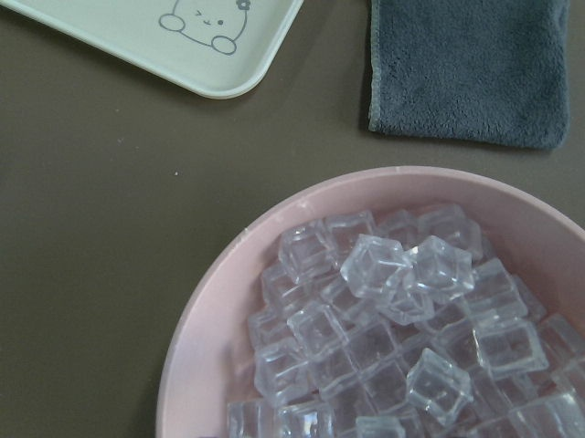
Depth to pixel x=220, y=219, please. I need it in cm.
27.8 cm

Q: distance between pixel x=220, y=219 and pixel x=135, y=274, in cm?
6.5 cm

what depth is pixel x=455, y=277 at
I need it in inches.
7.6 in

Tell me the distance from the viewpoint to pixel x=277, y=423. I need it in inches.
8.2 in

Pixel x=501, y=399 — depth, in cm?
19.3 cm

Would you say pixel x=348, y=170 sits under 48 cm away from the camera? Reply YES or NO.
YES

